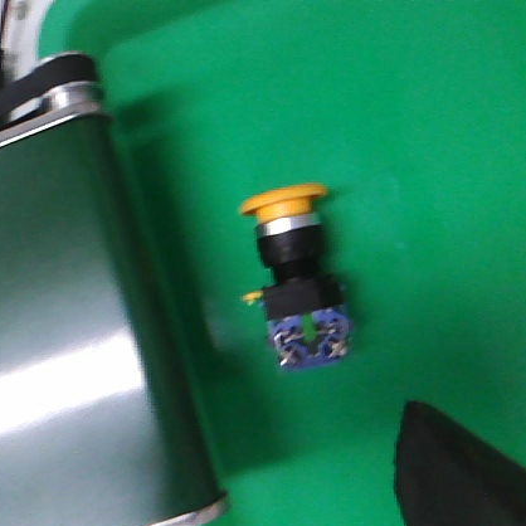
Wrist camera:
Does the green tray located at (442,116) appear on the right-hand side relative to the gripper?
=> yes
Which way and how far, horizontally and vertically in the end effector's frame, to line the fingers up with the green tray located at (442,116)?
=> right 11.2 cm / up 4.4 cm
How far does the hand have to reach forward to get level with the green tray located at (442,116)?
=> 19.8 cm
